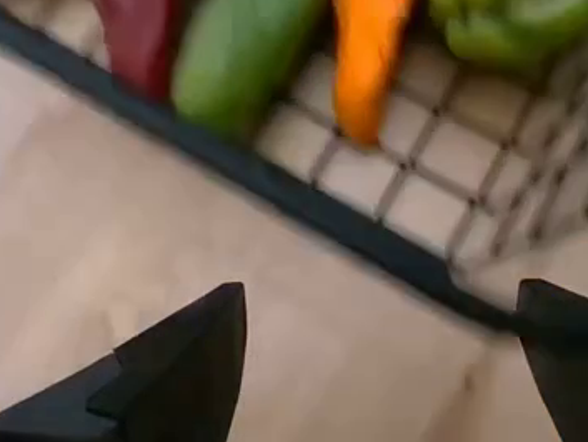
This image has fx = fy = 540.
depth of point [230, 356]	3.7 in
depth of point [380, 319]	7.2 in
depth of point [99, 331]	7.8 in
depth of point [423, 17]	8.4 in
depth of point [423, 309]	7.2 in
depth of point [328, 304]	7.4 in
